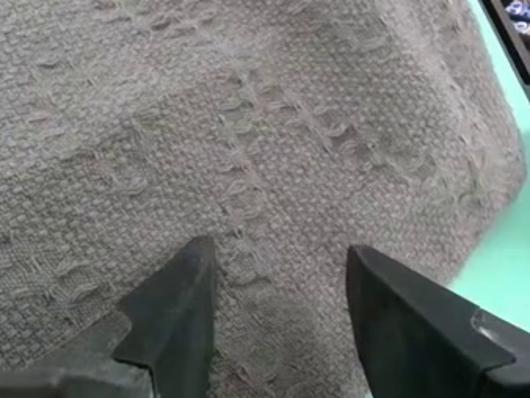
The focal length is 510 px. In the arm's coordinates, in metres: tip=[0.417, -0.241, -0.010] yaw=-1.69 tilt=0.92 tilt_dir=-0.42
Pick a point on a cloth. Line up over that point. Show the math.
Cloth: at (303, 123)
Going straight down, the gripper lands at: (269, 279)
Offset right in the image ≈ 0.008 m
Offset up in the image ≈ 0.041 m
Image right, in the arm's axes = (cos(yaw), sin(yaw)) = (cos(-1.69), sin(-1.69)) = (-0.119, -0.993)
Image up, in the arm's axes = (-sin(yaw), cos(yaw)) = (0.993, -0.119)
Move = offset right × image right + offset up × image up = 0.008 × (-0.119, -0.993) + 0.041 × (0.993, -0.119) = (0.040, -0.013) m
Target = tip + move = (0.417, -0.241) + (0.040, -0.013) = (0.457, -0.254) m
Distance to move = √(0.040² + (-0.013)²) = 0.042 m
Lined up to begin with (within 0.02 m)? 0.042 ≥ 0.02, so no
